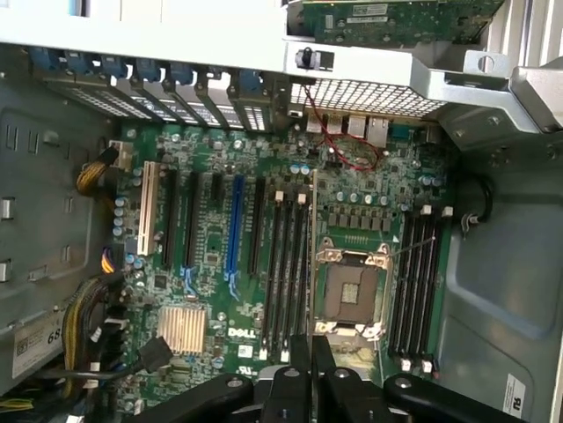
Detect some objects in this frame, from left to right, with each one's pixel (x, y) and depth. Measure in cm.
- black yellow cable bundle: [76, 324], 25.1 cm
- black yellow cable bundle: [86, 184], 26.0 cm
- white expansion slot: [150, 175], 31.2 cm
- black RAM slot: [172, 188], 31.9 cm
- gold heatsink: [184, 330], 32.9 cm
- black RAM slot: [194, 184], 31.9 cm
- blue expansion slot: [230, 271], 32.1 cm
- green circuit board: [240, 215], 32.5 cm
- black RAM slot: [259, 194], 32.4 cm
- black RAM slot: [276, 223], 32.9 cm
- black RAM slot: [278, 315], 33.3 cm
- black RAM slot: [288, 311], 33.4 cm
- black RAM slot: [303, 270], 33.3 cm
- thin red wire: [327, 138], 32.6 cm
- green circuit board: [393, 24], 28.0 cm
- black RAM slot: [395, 332], 33.7 cm
- black RAM slot: [414, 267], 33.3 cm
- black RAM slot: [420, 303], 33.5 cm
- black RAM slot: [434, 269], 33.3 cm

